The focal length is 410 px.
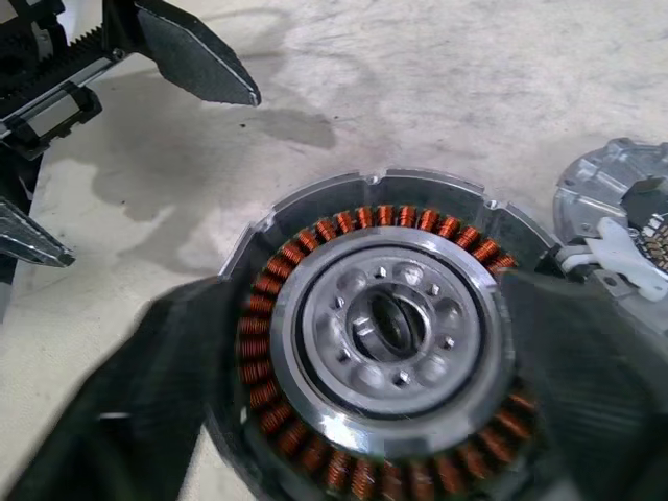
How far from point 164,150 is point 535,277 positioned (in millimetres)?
169

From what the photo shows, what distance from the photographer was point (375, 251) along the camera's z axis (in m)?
0.116

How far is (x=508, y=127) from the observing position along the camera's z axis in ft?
0.548

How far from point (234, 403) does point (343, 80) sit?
16.0cm

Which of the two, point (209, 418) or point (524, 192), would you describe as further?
point (524, 192)

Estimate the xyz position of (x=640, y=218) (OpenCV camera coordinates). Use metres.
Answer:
(0.090, -0.009, 0.118)

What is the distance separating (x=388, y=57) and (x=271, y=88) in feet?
0.200

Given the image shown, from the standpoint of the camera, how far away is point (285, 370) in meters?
0.105

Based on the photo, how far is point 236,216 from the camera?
16.5cm

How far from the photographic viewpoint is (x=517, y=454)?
0.087m

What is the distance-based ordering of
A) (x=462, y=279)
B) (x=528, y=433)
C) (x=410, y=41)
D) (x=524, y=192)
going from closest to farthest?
(x=528, y=433)
(x=462, y=279)
(x=524, y=192)
(x=410, y=41)

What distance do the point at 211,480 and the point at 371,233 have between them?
0.083 metres

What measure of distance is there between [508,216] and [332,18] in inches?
7.01

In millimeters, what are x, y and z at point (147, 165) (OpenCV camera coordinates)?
(-85, -39, 189)

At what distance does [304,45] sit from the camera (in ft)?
0.735

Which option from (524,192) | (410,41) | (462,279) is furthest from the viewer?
(410,41)

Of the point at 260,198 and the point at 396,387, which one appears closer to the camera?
the point at 396,387

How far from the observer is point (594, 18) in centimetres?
19.6

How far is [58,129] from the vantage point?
0.146 metres

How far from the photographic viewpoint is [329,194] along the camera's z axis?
0.132 m

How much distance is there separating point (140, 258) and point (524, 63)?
188mm

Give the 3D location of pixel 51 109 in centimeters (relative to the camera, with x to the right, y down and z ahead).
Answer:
(-9.6, -4.8, 13.9)

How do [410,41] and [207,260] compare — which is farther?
[410,41]
